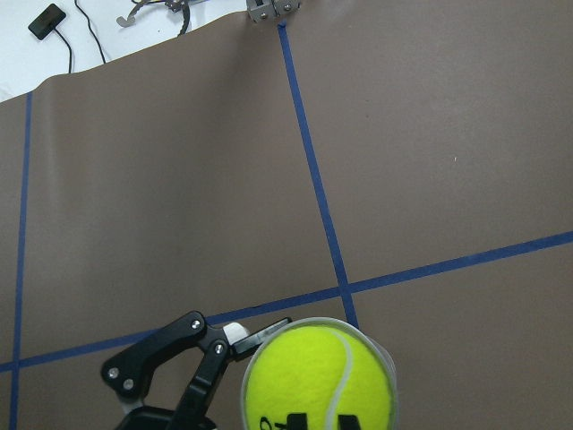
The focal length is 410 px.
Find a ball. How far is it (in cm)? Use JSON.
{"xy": [319, 369], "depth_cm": 16.7}
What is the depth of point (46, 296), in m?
0.51
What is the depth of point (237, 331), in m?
0.26
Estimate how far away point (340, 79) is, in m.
0.50
